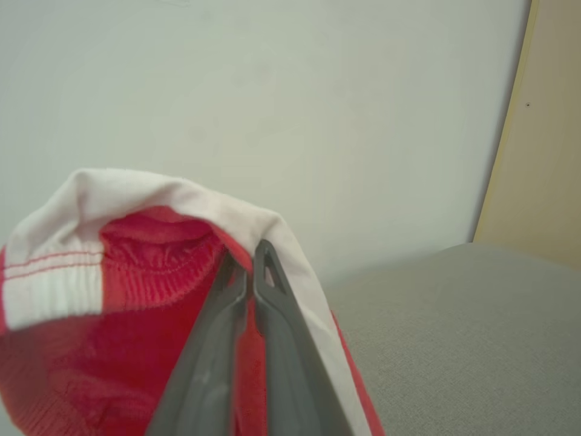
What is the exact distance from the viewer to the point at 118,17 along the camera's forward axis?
36.9cm

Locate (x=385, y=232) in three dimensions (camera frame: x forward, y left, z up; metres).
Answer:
(0.743, -0.231, -0.035)

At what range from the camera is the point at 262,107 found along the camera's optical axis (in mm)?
500

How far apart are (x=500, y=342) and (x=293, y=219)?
1.233 feet

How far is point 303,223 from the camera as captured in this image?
0.618 m

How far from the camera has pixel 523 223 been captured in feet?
2.363

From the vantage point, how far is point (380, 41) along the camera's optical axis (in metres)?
0.559

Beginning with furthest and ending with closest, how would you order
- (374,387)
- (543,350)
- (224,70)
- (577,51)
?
(577,51) → (224,70) → (543,350) → (374,387)

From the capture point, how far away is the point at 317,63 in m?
0.519

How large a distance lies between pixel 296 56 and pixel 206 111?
0.569 feet

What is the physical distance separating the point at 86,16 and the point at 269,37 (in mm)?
249

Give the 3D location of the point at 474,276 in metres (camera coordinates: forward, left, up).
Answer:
(0.538, -0.325, -0.103)

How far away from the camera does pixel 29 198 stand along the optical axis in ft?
1.237

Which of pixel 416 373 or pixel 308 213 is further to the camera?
pixel 308 213

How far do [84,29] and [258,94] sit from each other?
24.8 centimetres

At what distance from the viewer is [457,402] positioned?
0.990 feet

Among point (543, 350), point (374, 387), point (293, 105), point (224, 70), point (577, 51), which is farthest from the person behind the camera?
point (577, 51)

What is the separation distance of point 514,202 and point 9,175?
3.190 ft

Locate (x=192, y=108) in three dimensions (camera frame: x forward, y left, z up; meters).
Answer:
(0.448, 0.150, 0.168)

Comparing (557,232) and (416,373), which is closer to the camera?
(416,373)

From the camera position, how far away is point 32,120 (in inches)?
14.02

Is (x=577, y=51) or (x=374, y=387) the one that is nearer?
(x=374, y=387)

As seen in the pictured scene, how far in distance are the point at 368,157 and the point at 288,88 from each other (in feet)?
0.757
